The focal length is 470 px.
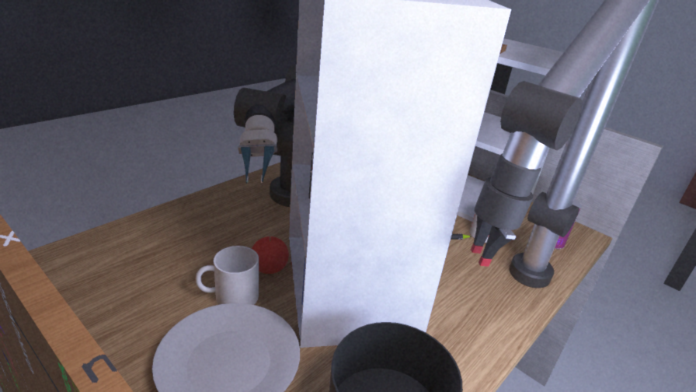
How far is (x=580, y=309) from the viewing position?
4.746 feet

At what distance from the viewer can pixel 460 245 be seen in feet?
3.959

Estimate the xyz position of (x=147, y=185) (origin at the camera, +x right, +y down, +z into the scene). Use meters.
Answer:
(-1.068, -0.056, 2.486)

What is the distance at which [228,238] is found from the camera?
3.720 ft

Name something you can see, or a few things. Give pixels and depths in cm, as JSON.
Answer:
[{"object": "plate", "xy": [227, 351], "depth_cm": 84.4}, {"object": "mug", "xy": [234, 283], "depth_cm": 89.7}]

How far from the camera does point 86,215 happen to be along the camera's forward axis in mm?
2205

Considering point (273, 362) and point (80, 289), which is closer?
point (273, 362)

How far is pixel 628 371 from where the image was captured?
1729mm

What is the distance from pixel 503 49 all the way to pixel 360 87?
66.7 centimetres

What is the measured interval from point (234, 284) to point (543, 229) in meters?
0.672

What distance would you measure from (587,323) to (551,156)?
94.4cm

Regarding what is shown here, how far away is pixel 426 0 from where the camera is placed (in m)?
0.603

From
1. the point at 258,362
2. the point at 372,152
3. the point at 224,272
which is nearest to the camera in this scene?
the point at 372,152

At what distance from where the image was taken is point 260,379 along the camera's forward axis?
802 mm

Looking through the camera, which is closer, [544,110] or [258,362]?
[544,110]

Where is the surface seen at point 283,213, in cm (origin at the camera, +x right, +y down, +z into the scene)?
(-17.1, 4.7, 125.0)

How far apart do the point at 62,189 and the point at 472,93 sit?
236.5 cm

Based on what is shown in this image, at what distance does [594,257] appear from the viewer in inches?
48.15
